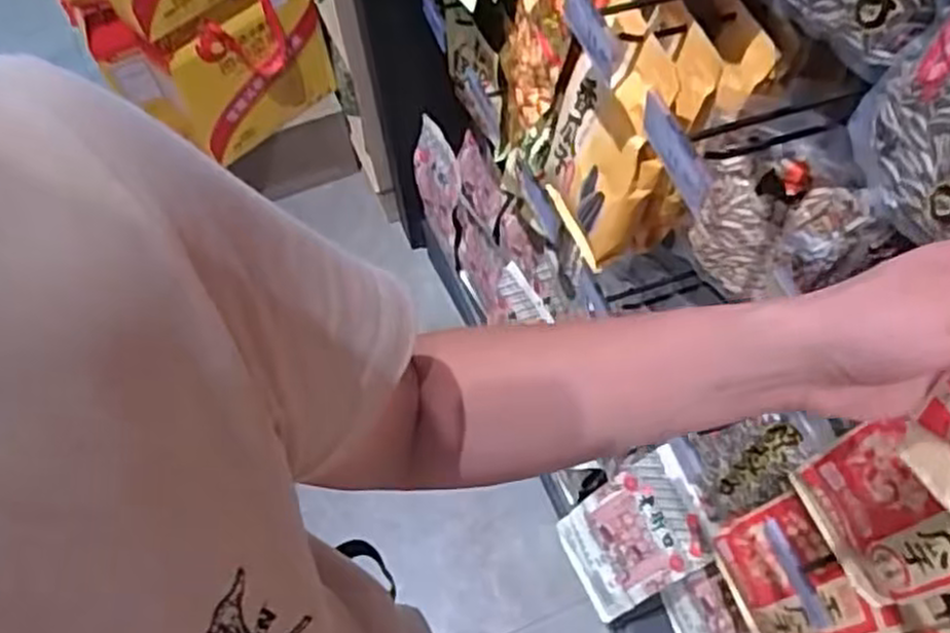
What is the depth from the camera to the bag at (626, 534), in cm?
120.2
